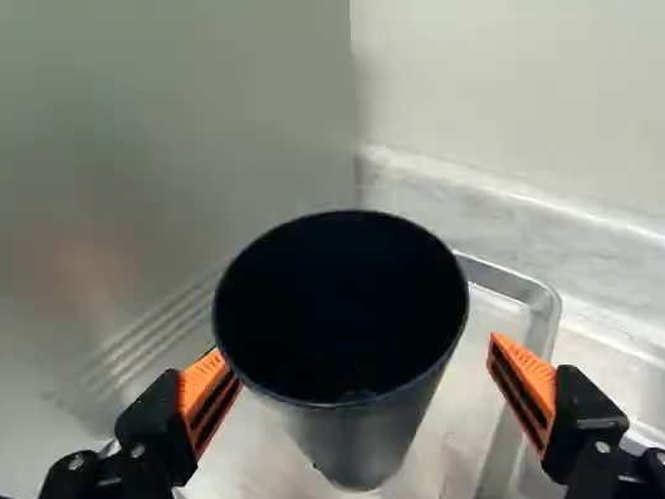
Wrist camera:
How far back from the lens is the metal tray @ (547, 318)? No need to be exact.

0.25 meters

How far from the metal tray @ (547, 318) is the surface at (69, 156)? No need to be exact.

0.34 meters

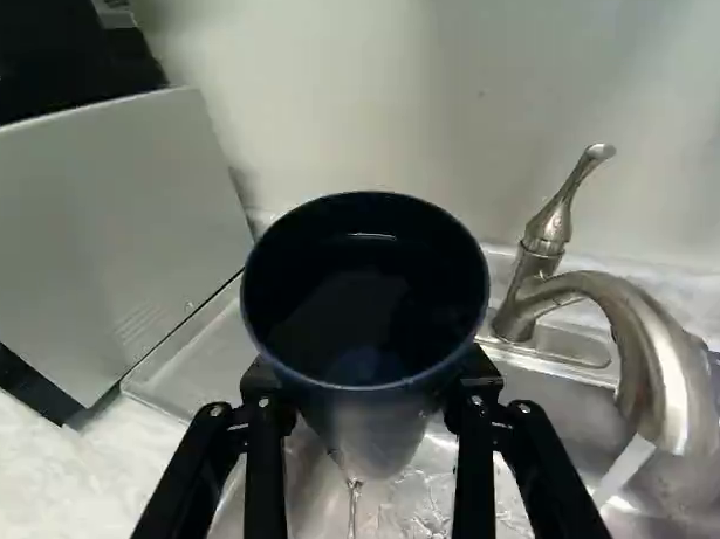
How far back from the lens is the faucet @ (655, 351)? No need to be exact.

0.16 meters

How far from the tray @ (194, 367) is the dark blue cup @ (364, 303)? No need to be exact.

0.37 meters

